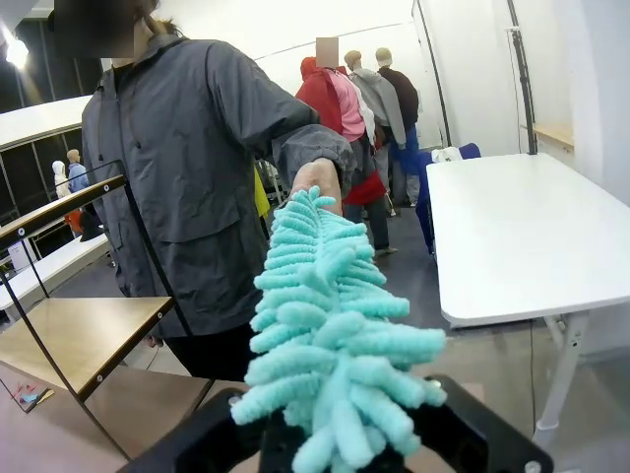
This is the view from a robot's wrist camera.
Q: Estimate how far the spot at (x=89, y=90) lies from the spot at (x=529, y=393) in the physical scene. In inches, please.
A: 304.2 in
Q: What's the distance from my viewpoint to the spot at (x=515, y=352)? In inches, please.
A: 54.8 in
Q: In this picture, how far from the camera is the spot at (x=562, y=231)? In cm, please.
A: 69.2 cm
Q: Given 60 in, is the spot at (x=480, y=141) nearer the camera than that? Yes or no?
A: No
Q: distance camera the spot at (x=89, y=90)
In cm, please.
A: 546.9 cm
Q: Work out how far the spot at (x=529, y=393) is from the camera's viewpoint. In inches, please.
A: 45.4 in
